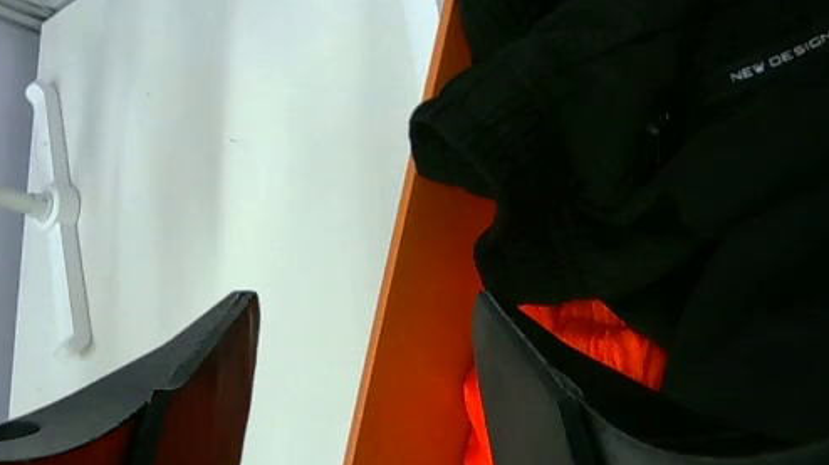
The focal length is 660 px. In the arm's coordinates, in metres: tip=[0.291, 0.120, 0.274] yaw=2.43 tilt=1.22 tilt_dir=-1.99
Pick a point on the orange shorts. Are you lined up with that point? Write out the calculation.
Orange shorts: at (591, 331)
Going straight down, the gripper lands at: (676, 350)
Error right in the image ≈ 0.002 m
Error up in the image ≈ 0.001 m
Image right, in the arm's axes = (cos(yaw), sin(yaw)) = (cos(2.43), sin(2.43)) = (-0.757, 0.653)
Image up, in the arm's axes = (-sin(yaw), cos(yaw)) = (-0.653, -0.757)
Move = error right * image right + error up * image up = 0.002 * (-0.757, 0.653) + 0.001 * (-0.653, -0.757) = (-0.002, 0.001) m
Goal = tip + move = (0.291, 0.120) + (-0.002, 0.001) = (0.289, 0.121) m
Length of the move = sqrt((-0.002)^2 + 0.001^2) = 0.002 m
Lined up (within 0.02 m)? 0.002 < 0.02, so yes
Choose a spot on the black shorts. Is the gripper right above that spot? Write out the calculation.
Black shorts: at (667, 113)
Going straight down, the gripper lands at: (676, 350)
Error right in the image ≈ 0.043 m
Error up in the image ≈ 0.073 m
Image right, in the arm's axes = (cos(yaw), sin(yaw)) = (cos(2.43), sin(2.43)) = (-0.757, 0.653)
Image up, in the arm's axes = (-sin(yaw), cos(yaw)) = (-0.653, -0.757)
Move = error right * image right + error up * image up = 0.043 * (-0.757, 0.653) + 0.073 * (-0.653, -0.757) = (-0.080, -0.027) m
Goal = tip + move = (0.291, 0.120) + (-0.080, -0.027) = (0.211, 0.093) m
Length of the move = sqrt((-0.080)^2 + (-0.027)^2) = 0.084 m
Lined up (within 0.02 m)? 0.084 >= 0.02, so no
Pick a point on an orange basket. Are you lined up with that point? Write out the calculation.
Orange basket: at (406, 365)
Going straight down, the gripper lands at: (676, 350)
Error right in the image ≈ -0.067 m
Error up in the image ≈ -0.010 m
Image right, in the arm's axes = (cos(yaw), sin(yaw)) = (cos(2.43), sin(2.43)) = (-0.757, 0.653)
Image up, in the arm's axes = (-sin(yaw), cos(yaw)) = (-0.653, -0.757)
Move = error right * image right + error up * image up = -0.067 * (-0.757, 0.653) + (-0.010) * (-0.653, -0.757) = (0.057, -0.036) m
Goal = tip + move = (0.291, 0.120) + (0.057, -0.036) = (0.348, 0.084) m
Length of the move = sqrt(0.057^2 + (-0.036)^2) = 0.067 m
Lined up (within 0.02 m)? 0.067 >= 0.02, so no
